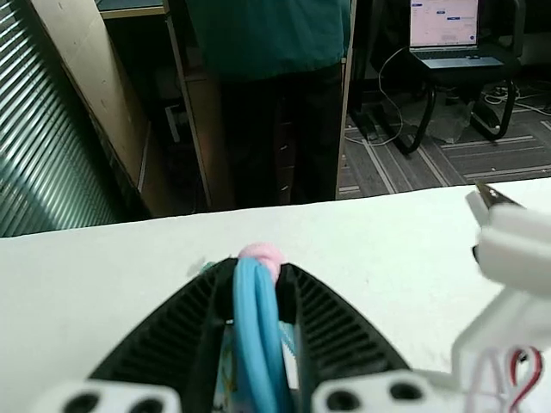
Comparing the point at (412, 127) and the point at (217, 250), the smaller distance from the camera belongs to the point at (217, 250).
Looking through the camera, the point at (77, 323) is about 18.7 inches away.
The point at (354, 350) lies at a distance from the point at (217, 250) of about 18.6 inches.
